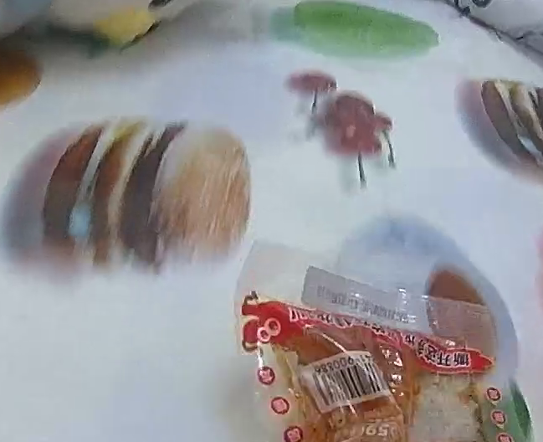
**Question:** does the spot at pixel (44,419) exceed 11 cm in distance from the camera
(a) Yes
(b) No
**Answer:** a

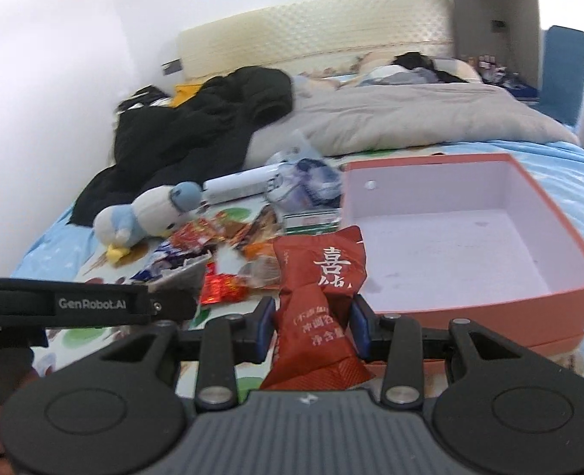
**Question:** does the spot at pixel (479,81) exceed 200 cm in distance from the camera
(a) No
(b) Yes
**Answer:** a

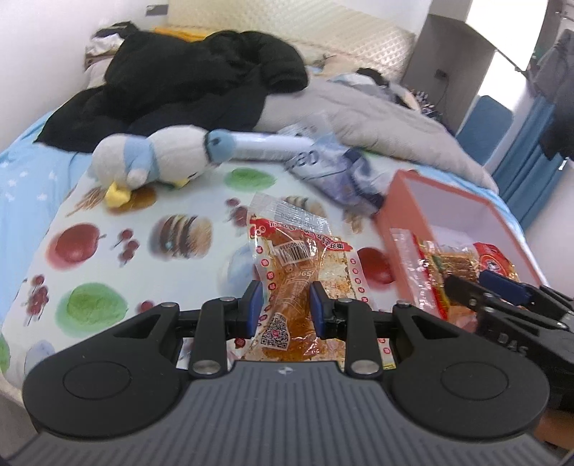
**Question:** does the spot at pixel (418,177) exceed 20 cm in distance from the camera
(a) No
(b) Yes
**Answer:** b

